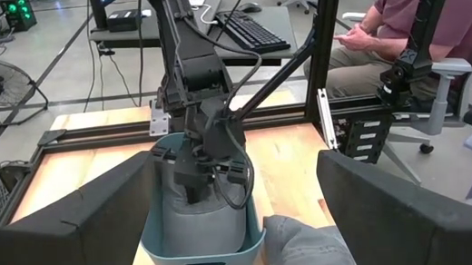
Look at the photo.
How far forward, along the gripper's axis, is the teal bin near (154, 227) from the tips of the jaws? A rough figure will do.
272 millimeters.
Before grasping the teal bin near (154, 227), what lateral and vertical alignment move is needed? A rough figure will do.
90 millimeters to the left, then 277 millimeters down.
